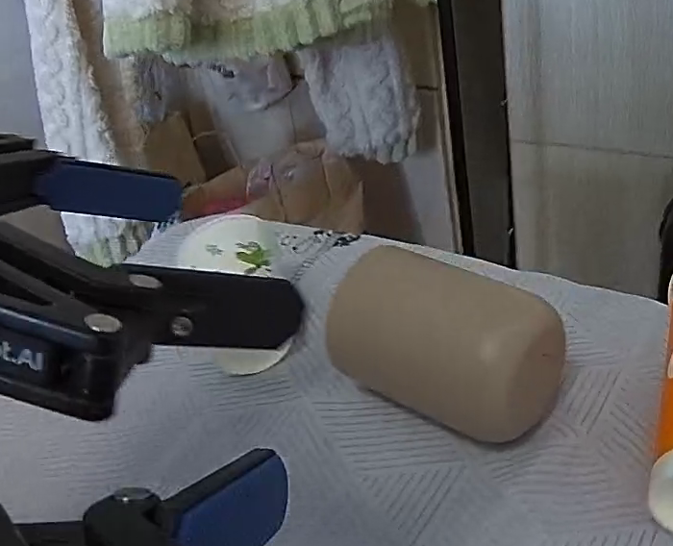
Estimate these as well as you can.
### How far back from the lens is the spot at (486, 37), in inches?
~49.6 in.

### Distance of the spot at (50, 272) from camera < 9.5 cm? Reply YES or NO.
NO.

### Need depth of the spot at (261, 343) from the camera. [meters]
~0.183 m.

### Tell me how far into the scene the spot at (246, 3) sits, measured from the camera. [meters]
~0.816 m.

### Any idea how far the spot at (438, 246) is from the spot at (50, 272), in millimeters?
~1305 mm.

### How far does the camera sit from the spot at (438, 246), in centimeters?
~143.6 cm.

